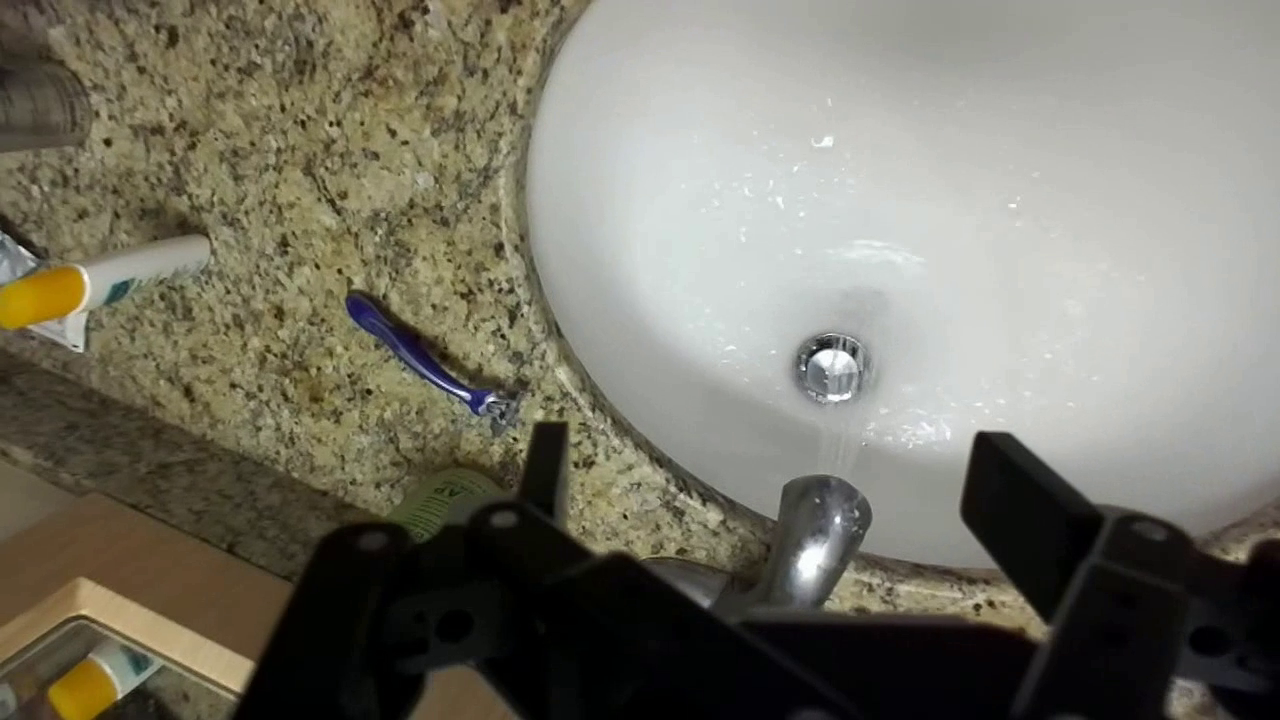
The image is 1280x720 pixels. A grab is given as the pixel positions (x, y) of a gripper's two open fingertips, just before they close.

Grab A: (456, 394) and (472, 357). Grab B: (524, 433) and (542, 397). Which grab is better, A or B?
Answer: A

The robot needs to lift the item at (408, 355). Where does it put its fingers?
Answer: [[389, 363], [409, 296]]

